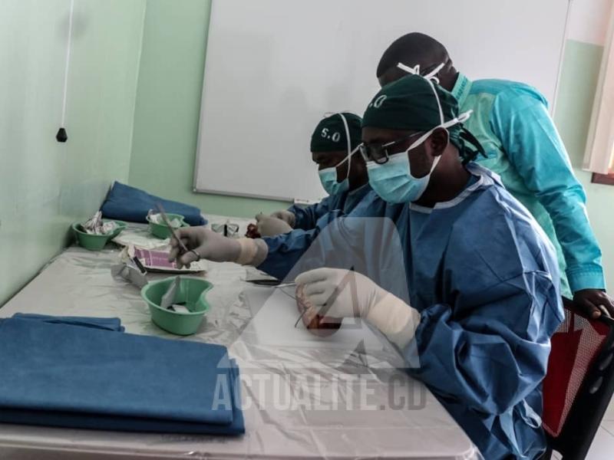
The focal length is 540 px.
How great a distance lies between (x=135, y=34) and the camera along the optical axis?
7.77ft

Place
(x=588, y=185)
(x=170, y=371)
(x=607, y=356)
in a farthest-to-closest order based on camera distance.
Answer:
(x=588, y=185)
(x=607, y=356)
(x=170, y=371)

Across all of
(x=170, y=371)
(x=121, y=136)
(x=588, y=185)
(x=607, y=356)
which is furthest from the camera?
(x=588, y=185)

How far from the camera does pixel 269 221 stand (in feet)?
5.91

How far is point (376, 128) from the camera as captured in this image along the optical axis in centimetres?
108

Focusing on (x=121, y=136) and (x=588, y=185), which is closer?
(x=121, y=136)

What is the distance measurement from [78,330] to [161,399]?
24 centimetres

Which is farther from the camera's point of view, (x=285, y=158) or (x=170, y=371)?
(x=285, y=158)

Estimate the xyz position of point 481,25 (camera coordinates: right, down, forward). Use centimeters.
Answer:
(86, -101, 269)

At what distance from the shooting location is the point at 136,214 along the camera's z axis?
1913 millimetres

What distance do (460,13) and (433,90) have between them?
1881 mm

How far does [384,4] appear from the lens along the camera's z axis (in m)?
2.62

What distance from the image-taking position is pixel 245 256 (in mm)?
1382

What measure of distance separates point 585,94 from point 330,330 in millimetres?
2425

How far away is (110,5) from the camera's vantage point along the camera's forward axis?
1808 millimetres

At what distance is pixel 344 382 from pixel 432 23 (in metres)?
2.25

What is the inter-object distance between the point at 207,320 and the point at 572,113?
2.49m

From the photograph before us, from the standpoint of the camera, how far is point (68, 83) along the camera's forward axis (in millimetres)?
1367

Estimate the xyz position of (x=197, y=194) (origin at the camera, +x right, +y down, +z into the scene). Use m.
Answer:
(-0.54, -0.18, 2.69)

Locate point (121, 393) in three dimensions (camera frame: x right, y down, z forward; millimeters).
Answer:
(-235, 208, 692)

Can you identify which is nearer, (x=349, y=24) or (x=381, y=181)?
(x=381, y=181)

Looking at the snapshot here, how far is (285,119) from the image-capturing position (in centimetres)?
267

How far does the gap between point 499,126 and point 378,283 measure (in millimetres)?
618
